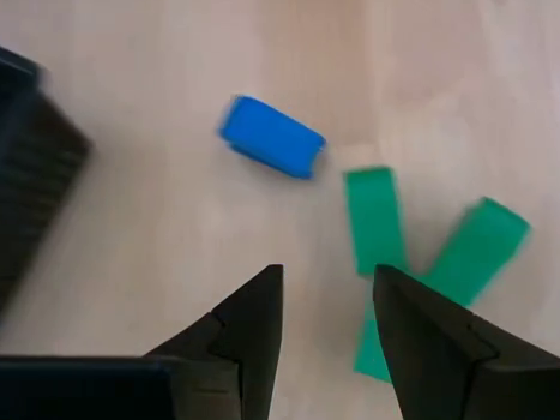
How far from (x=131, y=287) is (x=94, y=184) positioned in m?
0.051

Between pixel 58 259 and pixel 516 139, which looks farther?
pixel 58 259

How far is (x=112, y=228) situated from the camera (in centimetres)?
17.3

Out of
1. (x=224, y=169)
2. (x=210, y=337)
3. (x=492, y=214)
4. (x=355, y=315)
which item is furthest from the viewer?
(x=224, y=169)

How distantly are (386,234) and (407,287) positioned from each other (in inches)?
1.87

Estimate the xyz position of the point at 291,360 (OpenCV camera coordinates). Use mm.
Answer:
(5, 58, 150)

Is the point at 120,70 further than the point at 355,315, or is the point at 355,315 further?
the point at 120,70

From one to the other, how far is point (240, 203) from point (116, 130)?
70 millimetres

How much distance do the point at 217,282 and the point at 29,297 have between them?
0.087 meters

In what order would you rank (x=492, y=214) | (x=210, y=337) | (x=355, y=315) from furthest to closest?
(x=355, y=315)
(x=492, y=214)
(x=210, y=337)

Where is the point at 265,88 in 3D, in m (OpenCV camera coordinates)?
(-0.006, -0.054, 0.174)

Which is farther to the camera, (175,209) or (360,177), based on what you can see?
(175,209)

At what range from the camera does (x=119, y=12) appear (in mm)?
195

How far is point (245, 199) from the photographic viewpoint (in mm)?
165

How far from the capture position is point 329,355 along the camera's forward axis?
14.8 cm

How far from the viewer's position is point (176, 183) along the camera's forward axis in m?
0.172

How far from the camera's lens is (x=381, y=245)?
133 mm

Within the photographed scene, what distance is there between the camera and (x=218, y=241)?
16.4cm

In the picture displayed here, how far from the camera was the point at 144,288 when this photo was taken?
0.543 ft

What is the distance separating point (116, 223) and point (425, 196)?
132mm

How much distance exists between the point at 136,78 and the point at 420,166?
0.136 metres

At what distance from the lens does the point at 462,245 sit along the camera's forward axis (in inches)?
5.05

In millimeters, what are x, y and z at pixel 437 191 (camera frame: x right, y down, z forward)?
(62, -7, 152)
